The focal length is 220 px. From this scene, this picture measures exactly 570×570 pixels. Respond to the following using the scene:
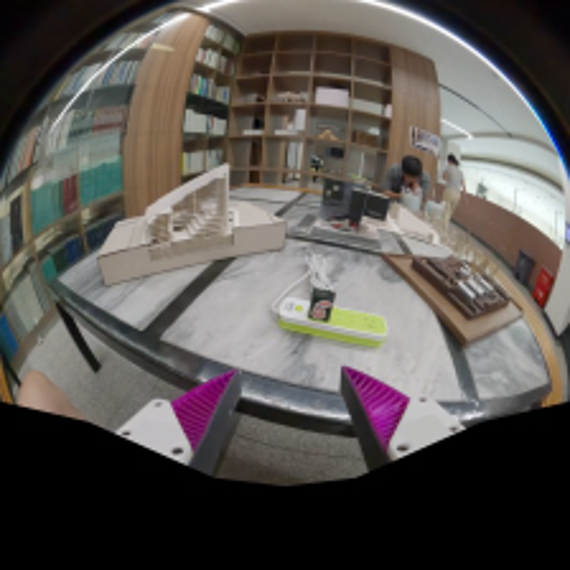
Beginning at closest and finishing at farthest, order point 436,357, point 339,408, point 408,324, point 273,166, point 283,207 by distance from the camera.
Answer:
point 339,408 → point 436,357 → point 408,324 → point 283,207 → point 273,166

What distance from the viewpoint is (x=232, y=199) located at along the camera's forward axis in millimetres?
1318

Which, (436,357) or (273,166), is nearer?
(436,357)

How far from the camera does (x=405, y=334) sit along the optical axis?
1.302 feet

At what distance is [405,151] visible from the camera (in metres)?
2.159

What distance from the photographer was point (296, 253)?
68.0 cm

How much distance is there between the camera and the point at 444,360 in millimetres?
333

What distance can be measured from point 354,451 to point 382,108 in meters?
3.859

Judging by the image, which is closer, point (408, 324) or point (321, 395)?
point (321, 395)

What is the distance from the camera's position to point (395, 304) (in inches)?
19.22

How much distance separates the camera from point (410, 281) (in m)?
0.570

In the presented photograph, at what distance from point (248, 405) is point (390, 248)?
30.93 inches

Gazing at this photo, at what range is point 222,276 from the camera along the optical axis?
53.2 centimetres

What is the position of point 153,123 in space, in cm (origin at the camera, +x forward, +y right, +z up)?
(127.6, -115.9, 141.9)

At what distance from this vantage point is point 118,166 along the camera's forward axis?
45.84 inches

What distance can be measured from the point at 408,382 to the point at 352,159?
6071 millimetres

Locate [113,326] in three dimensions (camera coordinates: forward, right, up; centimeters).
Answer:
(33.0, -33.6, -8.3)

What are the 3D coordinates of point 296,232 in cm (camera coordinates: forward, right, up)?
(83.2, 4.2, 19.6)

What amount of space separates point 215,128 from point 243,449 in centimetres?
312.0

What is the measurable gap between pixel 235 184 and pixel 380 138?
2479 millimetres

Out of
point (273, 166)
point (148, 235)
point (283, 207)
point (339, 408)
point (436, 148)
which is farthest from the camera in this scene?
point (273, 166)

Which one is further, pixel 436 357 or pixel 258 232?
pixel 258 232

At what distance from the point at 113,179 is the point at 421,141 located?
3.407m
